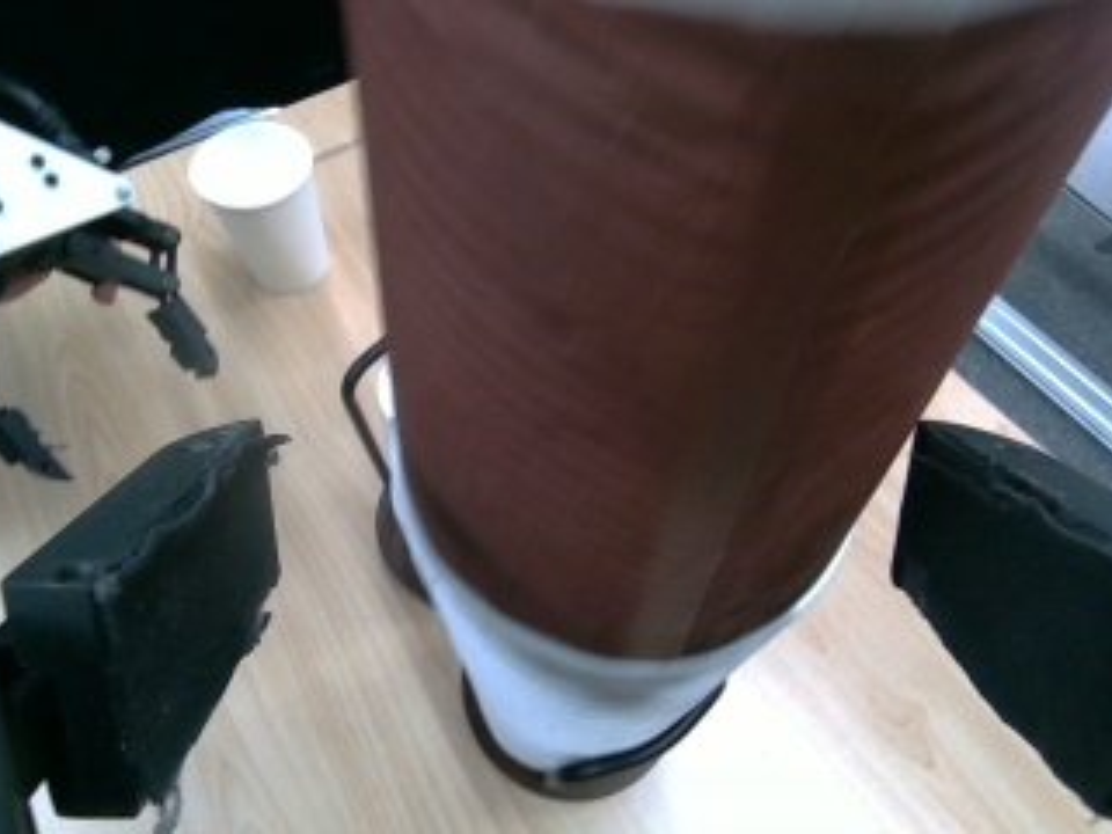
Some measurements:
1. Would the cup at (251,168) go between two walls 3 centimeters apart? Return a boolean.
false
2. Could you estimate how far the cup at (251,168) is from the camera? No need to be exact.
Roughly 49 centimeters from the viewpoint.
